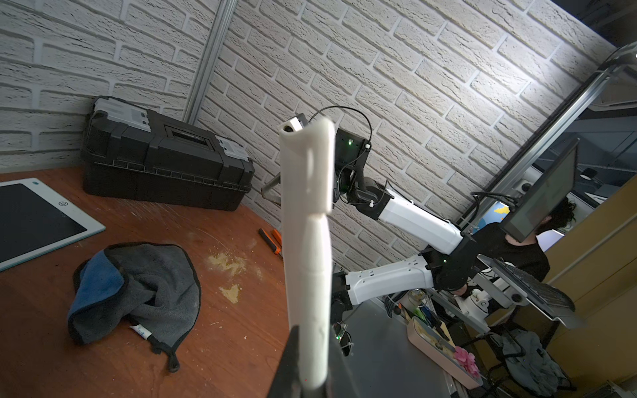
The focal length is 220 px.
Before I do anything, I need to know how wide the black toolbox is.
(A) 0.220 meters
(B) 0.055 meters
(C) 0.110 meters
(A)
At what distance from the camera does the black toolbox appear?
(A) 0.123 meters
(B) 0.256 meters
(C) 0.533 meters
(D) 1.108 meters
(C)
